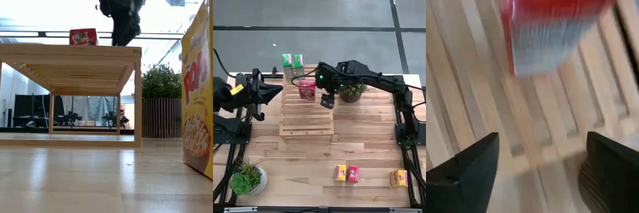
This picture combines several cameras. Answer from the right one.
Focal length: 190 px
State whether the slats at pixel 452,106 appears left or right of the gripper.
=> Left.
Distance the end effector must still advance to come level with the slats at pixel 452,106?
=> Around 6.6 cm.
